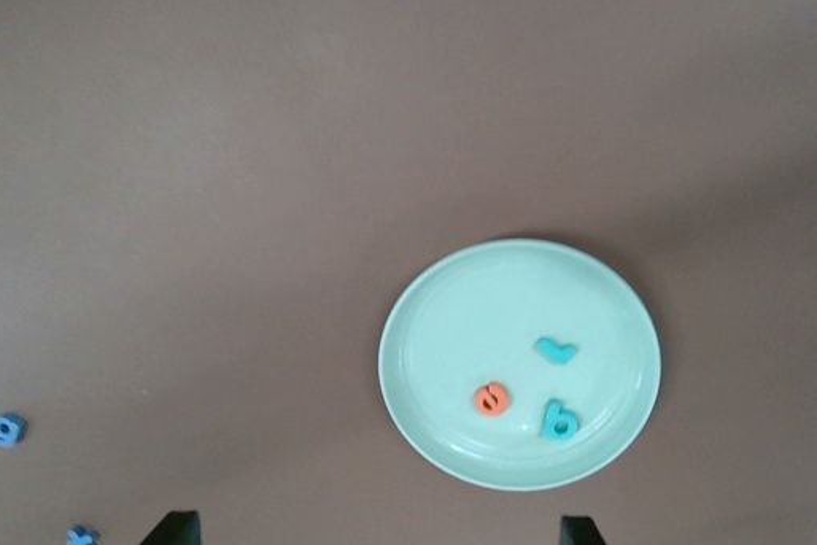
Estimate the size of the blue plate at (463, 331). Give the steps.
Actual size ≈ 19.8 cm
Edge pixels: (379, 365), (660, 365)
Size in pixels = 660 − 379 = 281 px
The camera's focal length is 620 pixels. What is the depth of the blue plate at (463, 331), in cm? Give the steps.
Distance = focal length × actual size / size in pixels = 620 × 19.8 / 281 = 43.7 cm
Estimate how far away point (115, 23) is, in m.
0.408
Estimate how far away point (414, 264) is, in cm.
44.3
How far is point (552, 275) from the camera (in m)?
0.428
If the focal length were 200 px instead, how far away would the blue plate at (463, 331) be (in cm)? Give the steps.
Distance = focal length × actual size / size in pixels = 200 × 19.8 / 281 = 14.1 cm
